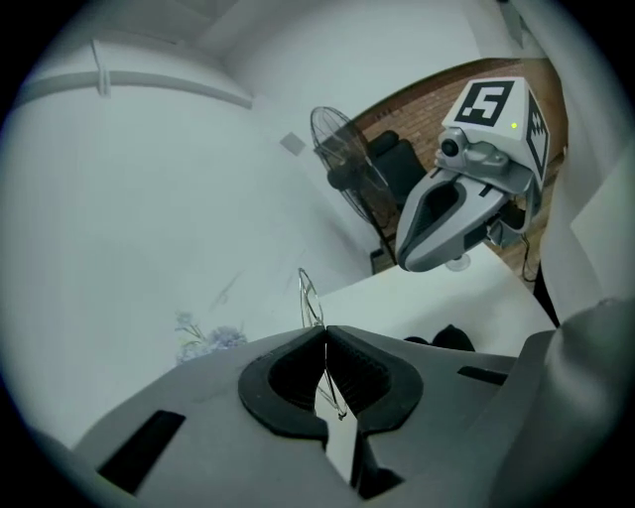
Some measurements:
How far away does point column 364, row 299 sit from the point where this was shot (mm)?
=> 443 mm
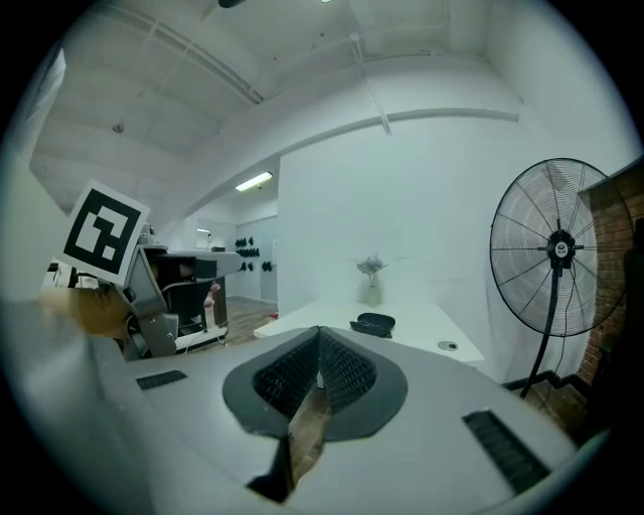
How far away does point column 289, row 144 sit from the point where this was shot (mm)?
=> 1289 mm
